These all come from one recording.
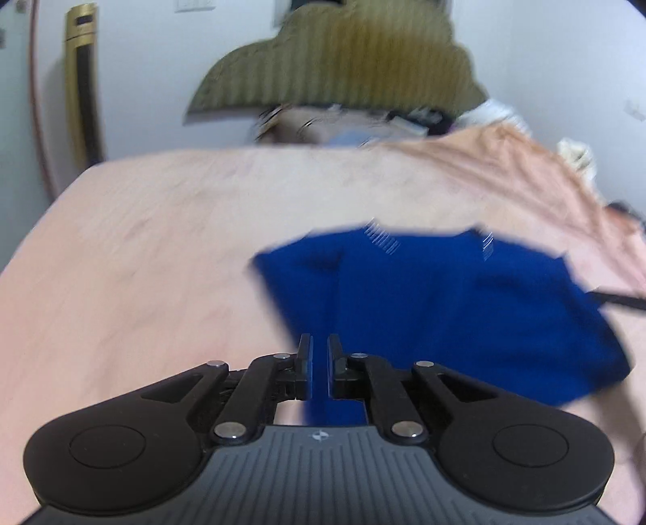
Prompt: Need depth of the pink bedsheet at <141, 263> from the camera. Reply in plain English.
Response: The pink bedsheet at <141, 263> appears at a camera distance of 11.9 inches.

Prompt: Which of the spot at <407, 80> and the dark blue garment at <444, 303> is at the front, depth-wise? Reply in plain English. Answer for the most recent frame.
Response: In the depth comparison of the spot at <407, 80> and the dark blue garment at <444, 303>, the closer one is the dark blue garment at <444, 303>.

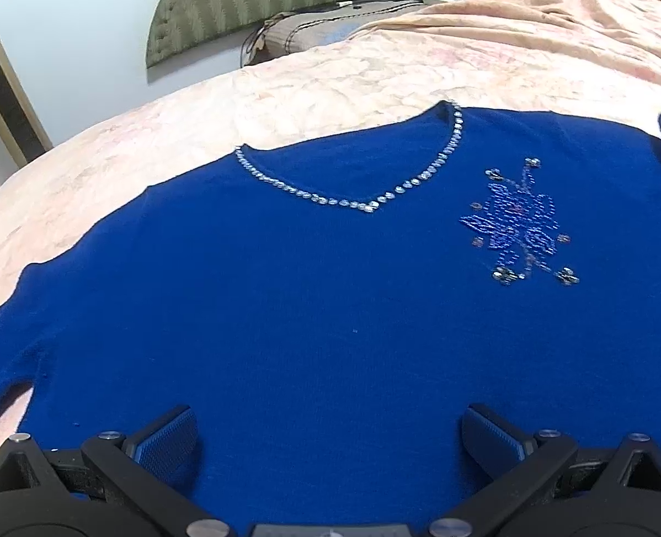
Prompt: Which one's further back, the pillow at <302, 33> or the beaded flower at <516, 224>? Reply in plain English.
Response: Between the pillow at <302, 33> and the beaded flower at <516, 224>, the object deeper in the scene is the pillow.

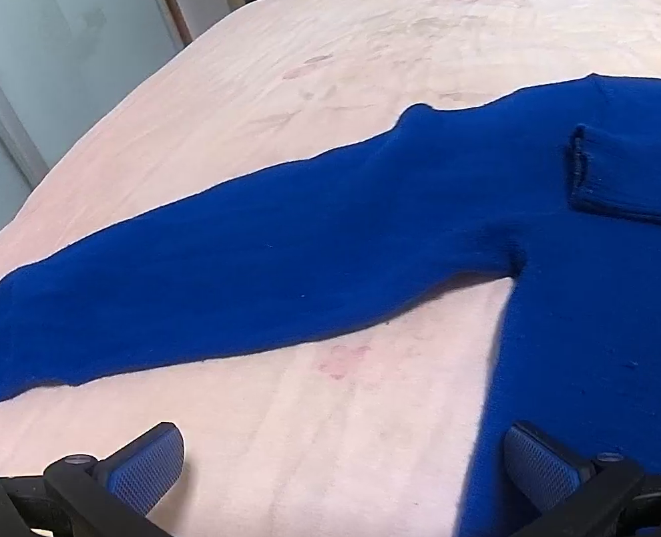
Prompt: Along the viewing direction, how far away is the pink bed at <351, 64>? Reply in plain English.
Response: Relative to the camera, the pink bed at <351, 64> sits at a depth of 15.4 inches.

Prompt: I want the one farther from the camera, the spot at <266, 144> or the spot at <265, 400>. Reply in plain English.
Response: Between the spot at <265, 400> and the spot at <266, 144>, the one that lies farther from the camera is the spot at <266, 144>.

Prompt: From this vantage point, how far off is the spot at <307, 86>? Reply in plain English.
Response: The camera is separated from the spot at <307, 86> by 14.8 inches.

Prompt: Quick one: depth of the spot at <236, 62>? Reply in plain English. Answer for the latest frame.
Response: The spot at <236, 62> appears at a camera distance of 18.4 inches.

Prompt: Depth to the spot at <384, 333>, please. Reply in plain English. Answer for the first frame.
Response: Looking through the camera, the spot at <384, 333> is about 10.4 inches away.

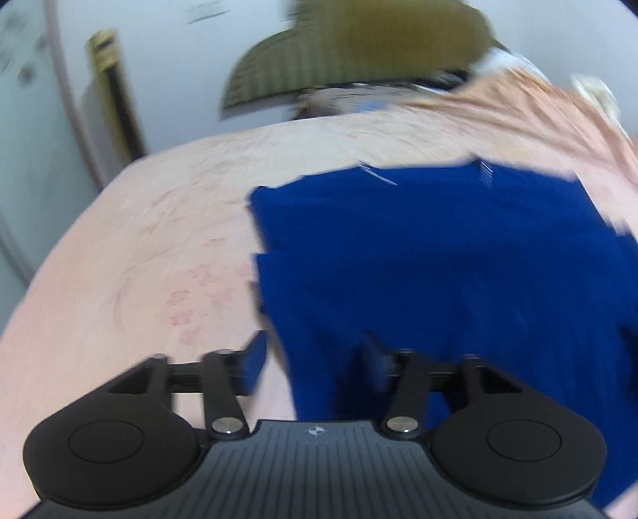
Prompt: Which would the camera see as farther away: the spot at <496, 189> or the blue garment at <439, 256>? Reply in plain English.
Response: Ranking the spot at <496, 189> and the blue garment at <439, 256> by depth, the farther comes out as the spot at <496, 189>.

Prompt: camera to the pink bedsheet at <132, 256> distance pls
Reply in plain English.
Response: The distance between the lens and the pink bedsheet at <132, 256> is 12.6 inches.

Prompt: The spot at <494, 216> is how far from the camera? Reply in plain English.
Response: The range from the camera to the spot at <494, 216> is 11.5 inches.

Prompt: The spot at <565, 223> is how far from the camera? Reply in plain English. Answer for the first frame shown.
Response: Looking through the camera, the spot at <565, 223> is about 20.0 inches away.

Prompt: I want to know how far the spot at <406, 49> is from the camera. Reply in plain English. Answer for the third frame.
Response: The spot at <406, 49> appears at a camera distance of 15.4 inches.

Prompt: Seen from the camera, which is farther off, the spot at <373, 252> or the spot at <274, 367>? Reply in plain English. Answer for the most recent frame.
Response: Between the spot at <373, 252> and the spot at <274, 367>, the more distant from the lens is the spot at <373, 252>.

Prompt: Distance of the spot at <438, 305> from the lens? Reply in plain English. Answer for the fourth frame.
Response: The estimated depth of the spot at <438, 305> from the camera is 8.5 inches.

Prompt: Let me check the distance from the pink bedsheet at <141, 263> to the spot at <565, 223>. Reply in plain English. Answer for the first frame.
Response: Between the pink bedsheet at <141, 263> and the spot at <565, 223>, the distance is 31.2 inches.

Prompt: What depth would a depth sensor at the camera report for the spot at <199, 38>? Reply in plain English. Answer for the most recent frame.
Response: The spot at <199, 38> has a depth from the camera of 39.6 inches.

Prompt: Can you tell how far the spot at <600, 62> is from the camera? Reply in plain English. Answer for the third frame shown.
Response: The distance from the camera to the spot at <600, 62> is 12.5 inches.

